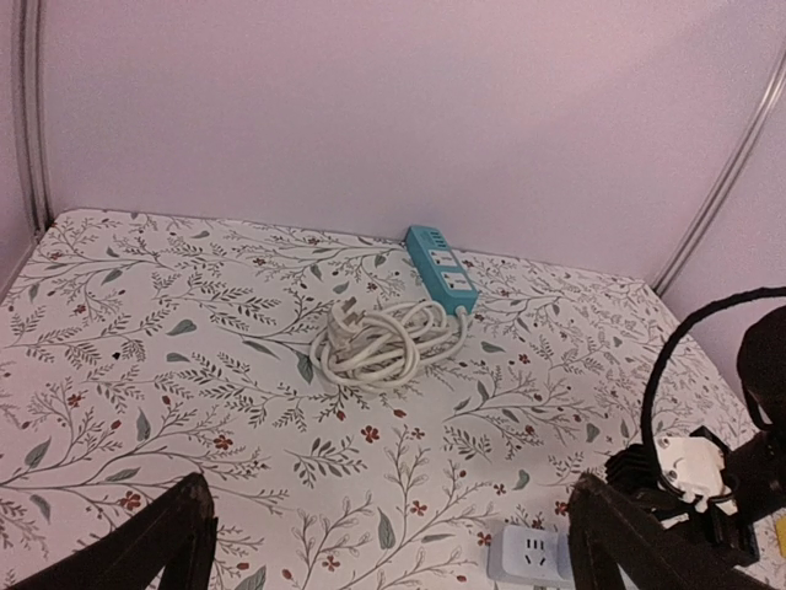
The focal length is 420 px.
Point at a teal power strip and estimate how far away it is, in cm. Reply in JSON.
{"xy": [443, 275], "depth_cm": 53.6}
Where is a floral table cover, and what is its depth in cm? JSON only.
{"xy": [156, 332], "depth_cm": 36.6}
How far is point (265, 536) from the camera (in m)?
0.257
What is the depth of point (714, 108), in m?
0.570
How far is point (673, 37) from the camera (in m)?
0.472
